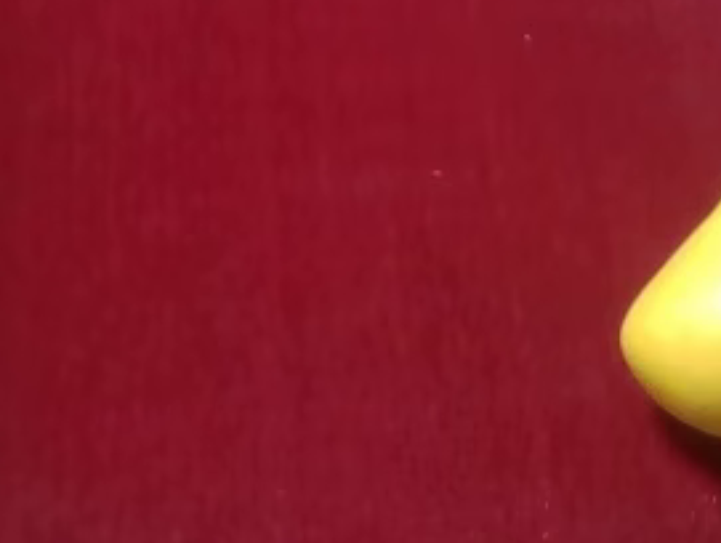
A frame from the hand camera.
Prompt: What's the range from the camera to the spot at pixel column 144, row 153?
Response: around 42.1 centimetres

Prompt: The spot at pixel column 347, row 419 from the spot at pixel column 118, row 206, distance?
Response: around 8.4 centimetres

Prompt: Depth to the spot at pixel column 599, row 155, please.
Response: around 41.7 centimetres

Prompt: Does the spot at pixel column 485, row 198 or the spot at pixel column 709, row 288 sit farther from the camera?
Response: the spot at pixel column 485, row 198

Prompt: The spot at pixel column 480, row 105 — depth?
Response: around 42.7 centimetres

